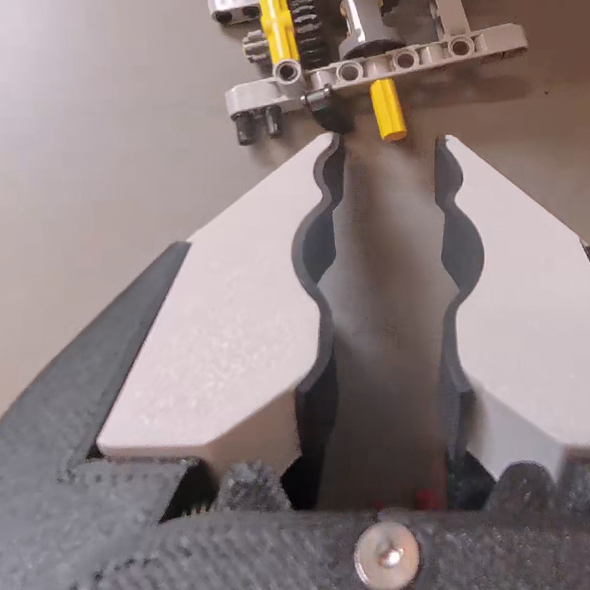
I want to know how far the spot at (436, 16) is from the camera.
The depth is 0.142 m.

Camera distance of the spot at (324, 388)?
About 0.078 m from the camera.

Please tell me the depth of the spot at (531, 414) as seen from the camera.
Close to 0.067 m.

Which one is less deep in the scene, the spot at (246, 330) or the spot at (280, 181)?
It looks like the spot at (246, 330) is nearer.

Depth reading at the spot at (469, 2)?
Close to 0.162 m.

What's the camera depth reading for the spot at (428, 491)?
0.147 m, roughly.

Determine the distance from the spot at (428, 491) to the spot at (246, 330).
~0.089 m

